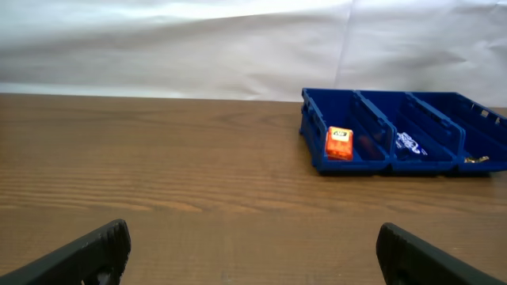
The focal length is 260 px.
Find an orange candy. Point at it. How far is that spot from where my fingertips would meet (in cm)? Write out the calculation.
Where the fingertips would meet: at (248, 238), depth ≈ 9.6 cm
Orange candy: at (338, 138), depth ≈ 39.1 cm
Ahead = object depth - fingertip depth = 39.1 - 9.6 = 29.5 cm
Right of the fingertips ≈ 13.8 cm
Down from the fingertips ≈ -4.2 cm
Straight-line distance = √(ahead² + right² + down²) = √(29.5² + 13.8² + (-4.2)²) = 32.8 cm
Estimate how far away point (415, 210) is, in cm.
33.6
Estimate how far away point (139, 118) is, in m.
0.522
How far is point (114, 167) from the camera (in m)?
0.388
